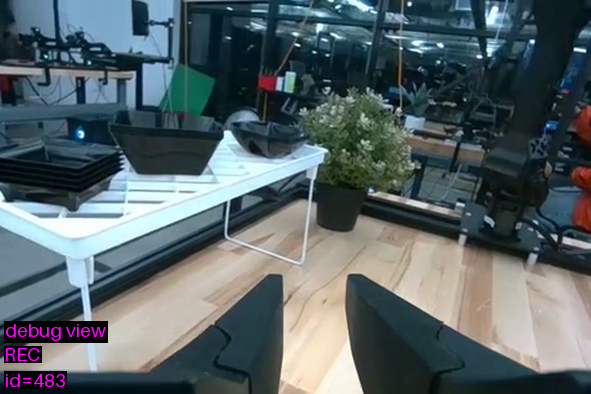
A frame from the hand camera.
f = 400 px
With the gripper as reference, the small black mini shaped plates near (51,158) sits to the left.
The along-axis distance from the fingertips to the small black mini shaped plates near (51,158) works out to 14.6cm.
